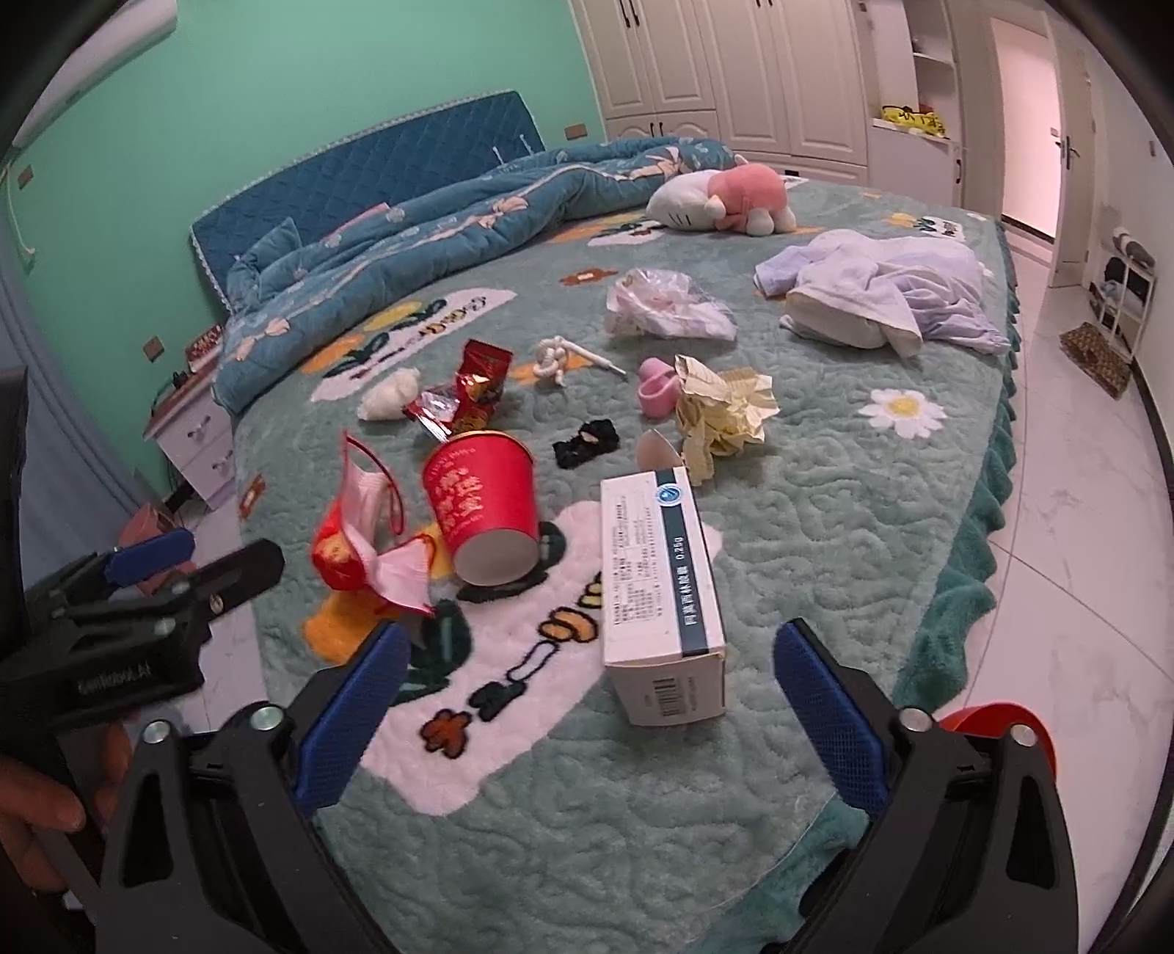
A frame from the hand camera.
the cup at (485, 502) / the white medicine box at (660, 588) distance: 12 cm.
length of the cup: 10 cm.
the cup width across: 6 cm.
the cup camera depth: 24 cm.
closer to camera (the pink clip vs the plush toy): The pink clip.
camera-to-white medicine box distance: 17 cm.
